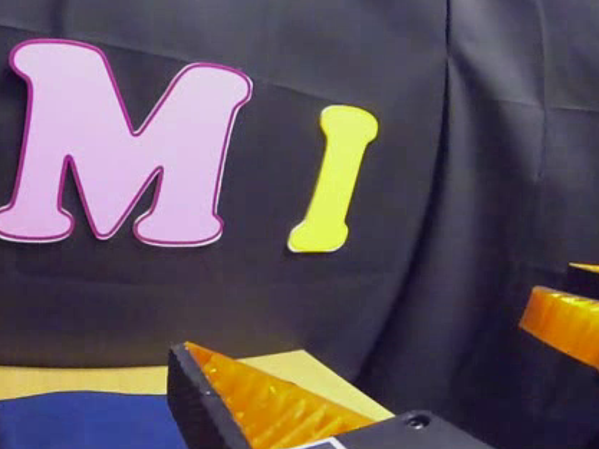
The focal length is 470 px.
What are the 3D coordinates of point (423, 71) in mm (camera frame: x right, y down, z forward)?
(310, -352, 978)

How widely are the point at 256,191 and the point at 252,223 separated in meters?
0.060

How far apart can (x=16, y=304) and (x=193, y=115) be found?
41.4 centimetres

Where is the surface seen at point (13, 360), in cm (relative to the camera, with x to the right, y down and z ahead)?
(-44.0, 28.5, 64.0)

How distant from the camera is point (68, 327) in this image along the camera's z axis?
0.652m

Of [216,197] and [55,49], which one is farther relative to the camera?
[216,197]

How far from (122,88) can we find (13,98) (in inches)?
5.93

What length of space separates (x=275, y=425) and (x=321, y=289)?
2.727 ft

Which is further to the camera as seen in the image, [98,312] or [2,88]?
[98,312]

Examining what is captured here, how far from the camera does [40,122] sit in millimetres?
494

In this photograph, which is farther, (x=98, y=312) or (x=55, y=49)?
(x=98, y=312)

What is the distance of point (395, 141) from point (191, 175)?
48.5cm

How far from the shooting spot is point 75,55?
493mm

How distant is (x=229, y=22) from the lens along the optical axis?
63.4cm

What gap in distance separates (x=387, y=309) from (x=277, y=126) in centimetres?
62.3

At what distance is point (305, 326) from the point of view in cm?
96.1

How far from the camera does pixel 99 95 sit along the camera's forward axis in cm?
53.1

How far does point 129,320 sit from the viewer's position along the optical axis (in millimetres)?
708

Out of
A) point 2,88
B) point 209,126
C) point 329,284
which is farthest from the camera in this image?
point 329,284

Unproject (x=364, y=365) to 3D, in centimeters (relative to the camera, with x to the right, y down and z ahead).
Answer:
(20.5, 40.3, 115.9)

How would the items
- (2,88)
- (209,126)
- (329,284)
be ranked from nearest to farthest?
(2,88)
(209,126)
(329,284)

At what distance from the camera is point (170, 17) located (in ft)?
1.870

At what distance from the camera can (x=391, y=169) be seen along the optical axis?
3.170ft
